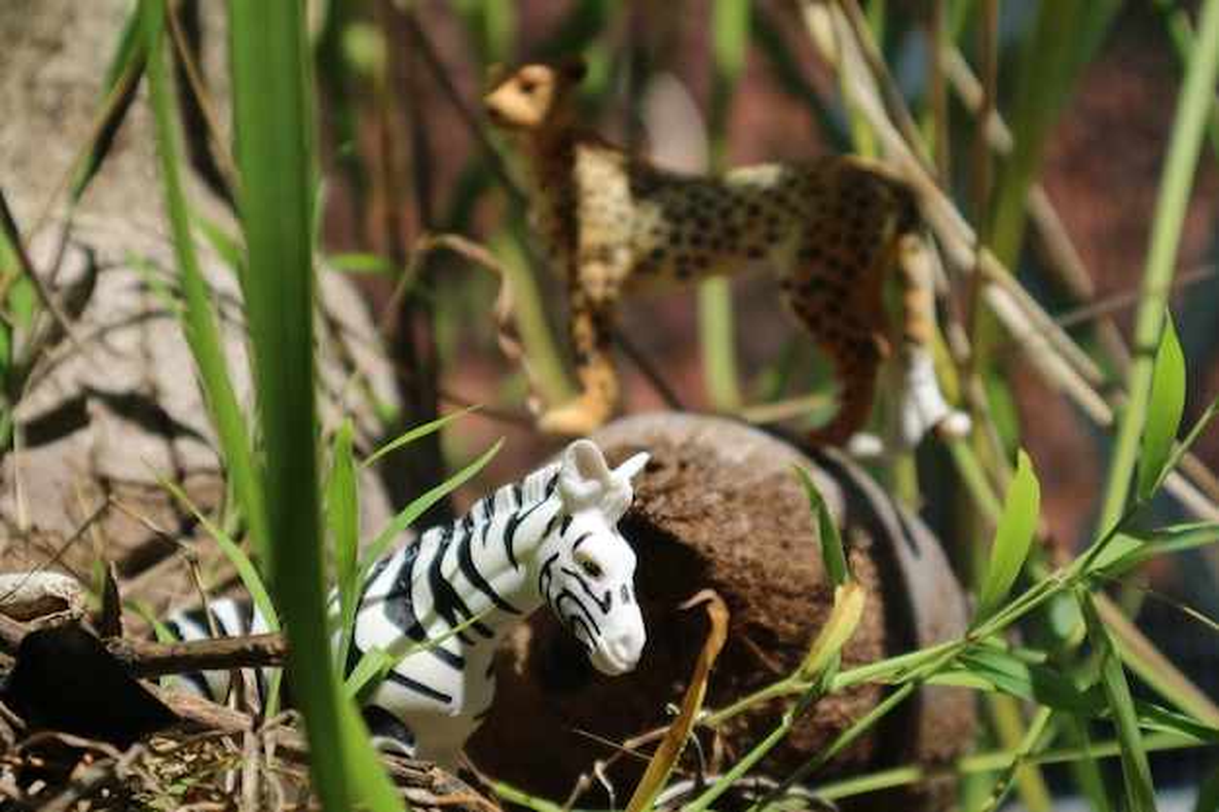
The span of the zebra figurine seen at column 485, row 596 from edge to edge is 0.03 meters.
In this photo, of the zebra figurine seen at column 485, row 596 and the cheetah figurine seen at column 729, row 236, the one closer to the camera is the zebra figurine.
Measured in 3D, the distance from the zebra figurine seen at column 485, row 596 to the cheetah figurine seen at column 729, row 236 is 0.10 meters.
